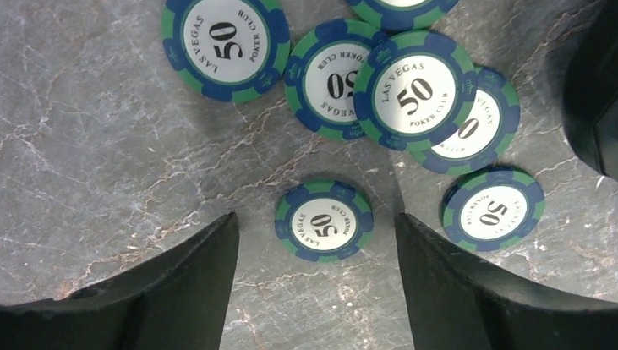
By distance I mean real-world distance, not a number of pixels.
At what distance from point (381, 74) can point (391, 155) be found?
0.033 m

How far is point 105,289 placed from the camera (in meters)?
0.076

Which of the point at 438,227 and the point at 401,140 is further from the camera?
the point at 438,227

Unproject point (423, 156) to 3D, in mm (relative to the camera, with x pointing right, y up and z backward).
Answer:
(42, 7, -132)

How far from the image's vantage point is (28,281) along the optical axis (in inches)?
6.87

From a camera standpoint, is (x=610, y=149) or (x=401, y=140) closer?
(x=610, y=149)

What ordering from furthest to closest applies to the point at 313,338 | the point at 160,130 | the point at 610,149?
the point at 313,338 → the point at 160,130 → the point at 610,149

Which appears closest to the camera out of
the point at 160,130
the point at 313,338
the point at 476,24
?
the point at 476,24

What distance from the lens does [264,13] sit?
111 millimetres

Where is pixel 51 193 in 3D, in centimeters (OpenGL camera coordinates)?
(-10.3, -0.7, -14.9)

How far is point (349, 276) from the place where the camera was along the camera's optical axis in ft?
0.545

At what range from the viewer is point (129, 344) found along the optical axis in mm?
64

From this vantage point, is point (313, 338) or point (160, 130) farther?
point (313, 338)

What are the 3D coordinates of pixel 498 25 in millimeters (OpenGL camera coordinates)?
(59, 47, -112)

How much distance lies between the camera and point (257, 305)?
0.582 ft

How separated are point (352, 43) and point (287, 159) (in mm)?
48

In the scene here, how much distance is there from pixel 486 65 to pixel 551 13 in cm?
2.3

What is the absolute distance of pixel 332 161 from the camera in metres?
0.138

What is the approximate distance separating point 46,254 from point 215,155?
0.096 meters

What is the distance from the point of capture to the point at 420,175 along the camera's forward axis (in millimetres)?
139

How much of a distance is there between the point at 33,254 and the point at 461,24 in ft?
0.645

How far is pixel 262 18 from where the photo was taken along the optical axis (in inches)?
4.42
